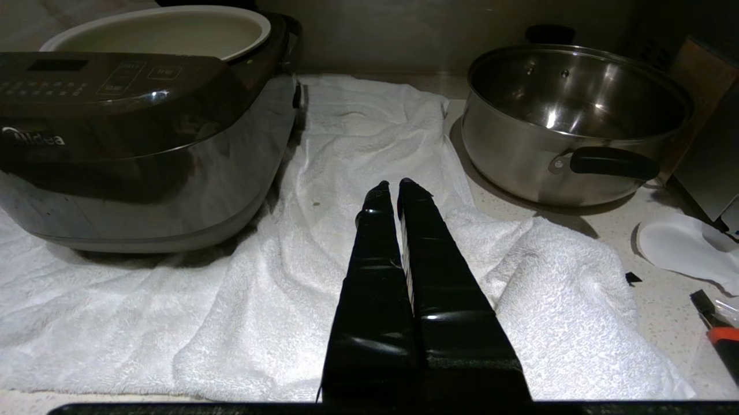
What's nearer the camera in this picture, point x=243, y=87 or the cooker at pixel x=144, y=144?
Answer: the cooker at pixel x=144, y=144
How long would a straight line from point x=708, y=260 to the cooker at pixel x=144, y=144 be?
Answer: 58.3 cm
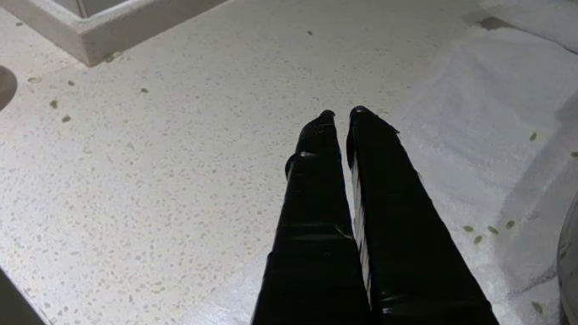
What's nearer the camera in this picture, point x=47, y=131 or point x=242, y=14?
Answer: point x=47, y=131
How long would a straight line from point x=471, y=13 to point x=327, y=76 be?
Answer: 21.1 cm
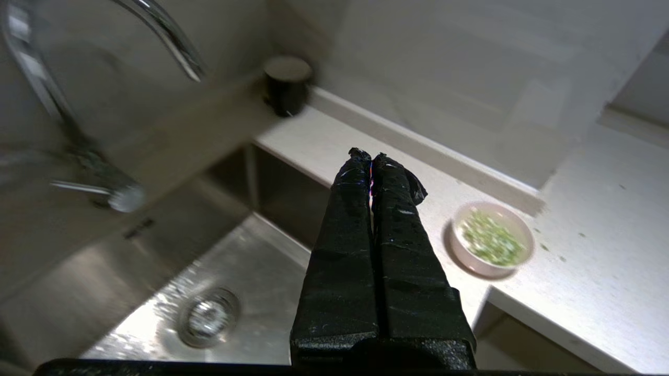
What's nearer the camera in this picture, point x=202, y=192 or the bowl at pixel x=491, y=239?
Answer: the bowl at pixel x=491, y=239
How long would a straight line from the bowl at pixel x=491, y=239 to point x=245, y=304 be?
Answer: 46.3 cm
